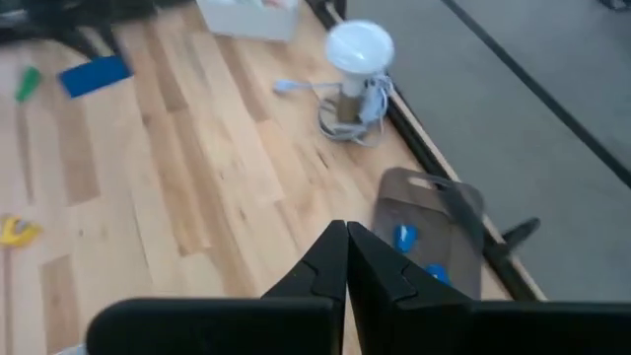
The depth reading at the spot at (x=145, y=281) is 0.438 metres.
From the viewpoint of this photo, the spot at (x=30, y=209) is 0.478 metres away.
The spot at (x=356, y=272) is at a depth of 0.087 metres.
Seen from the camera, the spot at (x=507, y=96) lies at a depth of 1.793 metres.
